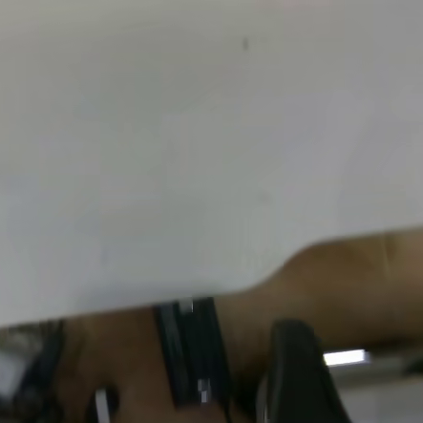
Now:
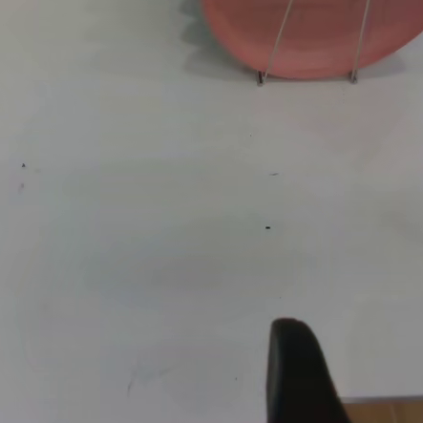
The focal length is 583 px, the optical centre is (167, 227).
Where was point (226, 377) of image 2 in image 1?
[208, 228]
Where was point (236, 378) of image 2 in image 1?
[218, 228]
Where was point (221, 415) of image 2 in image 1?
[205, 268]
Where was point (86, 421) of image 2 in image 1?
[64, 289]
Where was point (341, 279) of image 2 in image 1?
[332, 102]
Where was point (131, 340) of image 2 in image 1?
[100, 199]
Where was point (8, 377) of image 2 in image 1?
out of view
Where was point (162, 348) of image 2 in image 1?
[136, 205]
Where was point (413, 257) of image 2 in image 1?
[416, 65]
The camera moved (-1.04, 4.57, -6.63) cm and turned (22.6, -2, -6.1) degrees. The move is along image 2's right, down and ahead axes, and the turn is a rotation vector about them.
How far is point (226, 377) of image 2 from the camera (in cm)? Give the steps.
In image 1: (208, 228)
Lens distortion: small
Corrected for the turn = (208, 228) rotated by (-22.6, 2, 6.1) degrees = (220, 477)
Parallax in y = 477 - 377 = 100 px
Pixels from centre = 477 - 227 = 250 px
Depth = (focal length * move down - pixels from centre * move ahead) / parallax = (583 * 4.57 - 250 * (-6.63)) / 100 = (2664.31 - (-1657.5)) / 100 = 4321.81 / 100 = 43.2 cm
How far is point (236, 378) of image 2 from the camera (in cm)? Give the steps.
In image 1: (218, 228)
Lens distortion: small
Corrected for the turn = (218, 228) rotated by (-22.6, 2, 6.1) degrees = (231, 478)
Parallax in y = 478 - 378 = 100 px
Pixels from centre = 478 - 227 = 251 px
Depth = (focal length * move down - pixels from centre * move ahead) / parallax = (583 * 4.57 - 251 * (-6.63)) / 100 = (2664.31 - (-1664.13)) / 100 = 4328.44 / 100 = 43.3 cm
